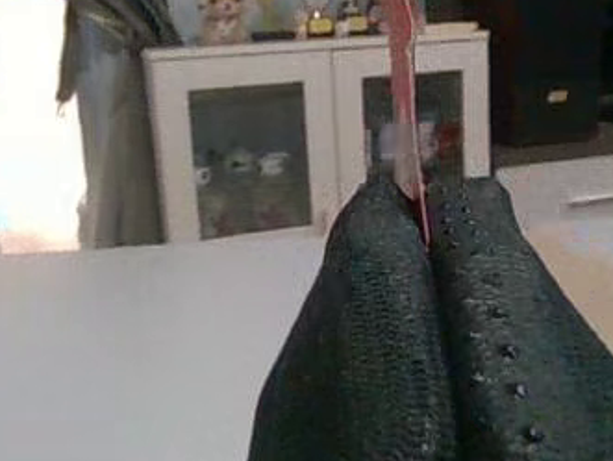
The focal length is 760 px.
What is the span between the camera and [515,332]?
64 millimetres

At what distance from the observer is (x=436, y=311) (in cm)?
6.9

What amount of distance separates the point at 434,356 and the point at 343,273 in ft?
0.045

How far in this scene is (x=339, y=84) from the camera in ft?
4.362

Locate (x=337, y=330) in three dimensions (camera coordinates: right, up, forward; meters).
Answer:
(0.003, -0.009, 0.068)

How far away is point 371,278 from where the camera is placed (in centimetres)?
7.2

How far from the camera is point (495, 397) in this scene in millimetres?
60

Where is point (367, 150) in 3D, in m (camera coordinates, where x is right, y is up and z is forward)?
(0.114, 0.150, 1.384)

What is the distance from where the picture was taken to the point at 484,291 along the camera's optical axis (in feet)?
0.223

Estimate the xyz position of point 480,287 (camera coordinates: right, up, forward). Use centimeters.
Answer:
(1.6, -0.5, 6.9)

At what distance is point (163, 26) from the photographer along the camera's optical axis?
1477 mm

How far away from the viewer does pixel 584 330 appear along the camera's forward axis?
0.216 feet

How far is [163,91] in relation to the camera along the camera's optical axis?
49.34 inches
